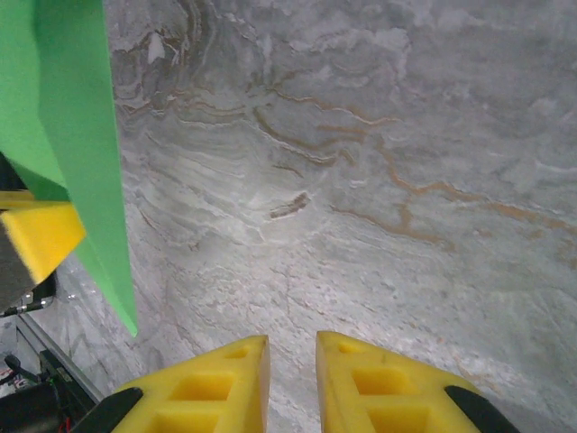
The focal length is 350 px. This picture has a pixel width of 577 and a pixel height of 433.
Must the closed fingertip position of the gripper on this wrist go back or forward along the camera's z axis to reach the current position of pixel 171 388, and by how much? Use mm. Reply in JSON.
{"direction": "back", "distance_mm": 28}

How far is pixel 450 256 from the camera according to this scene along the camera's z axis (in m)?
0.109

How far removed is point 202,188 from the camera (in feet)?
0.649

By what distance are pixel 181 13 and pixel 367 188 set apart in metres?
0.156

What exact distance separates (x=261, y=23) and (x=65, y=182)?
0.114 m

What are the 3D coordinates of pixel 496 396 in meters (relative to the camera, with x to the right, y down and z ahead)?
(0.061, 0.053, 0.103)

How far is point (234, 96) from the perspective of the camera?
0.172 meters

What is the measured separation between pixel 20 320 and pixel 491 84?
733 millimetres

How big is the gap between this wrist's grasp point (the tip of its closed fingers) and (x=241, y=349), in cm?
1.8

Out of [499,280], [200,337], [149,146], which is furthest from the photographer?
[149,146]

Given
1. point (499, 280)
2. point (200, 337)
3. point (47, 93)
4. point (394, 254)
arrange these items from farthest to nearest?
point (200, 337)
point (47, 93)
point (394, 254)
point (499, 280)

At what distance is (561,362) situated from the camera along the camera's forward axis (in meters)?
0.092

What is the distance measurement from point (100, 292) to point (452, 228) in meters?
0.321

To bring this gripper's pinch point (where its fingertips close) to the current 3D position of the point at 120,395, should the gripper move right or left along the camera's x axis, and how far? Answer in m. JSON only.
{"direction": "left", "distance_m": 0.031}

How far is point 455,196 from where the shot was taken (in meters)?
0.106

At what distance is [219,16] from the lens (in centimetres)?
17.6

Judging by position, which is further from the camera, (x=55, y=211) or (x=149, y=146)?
(x=149, y=146)

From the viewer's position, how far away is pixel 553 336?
92 millimetres

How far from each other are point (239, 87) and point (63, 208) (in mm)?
101

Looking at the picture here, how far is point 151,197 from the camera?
241 mm

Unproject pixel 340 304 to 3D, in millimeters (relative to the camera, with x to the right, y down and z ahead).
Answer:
(20, 35, 139)

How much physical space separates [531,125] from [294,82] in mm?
88

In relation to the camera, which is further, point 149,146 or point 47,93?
point 149,146

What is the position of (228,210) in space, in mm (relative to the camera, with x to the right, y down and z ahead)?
(-32, -3, 183)

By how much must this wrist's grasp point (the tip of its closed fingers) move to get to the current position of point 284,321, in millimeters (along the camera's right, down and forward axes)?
(-4, 13, 68)

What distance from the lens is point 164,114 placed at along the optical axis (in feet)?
0.722
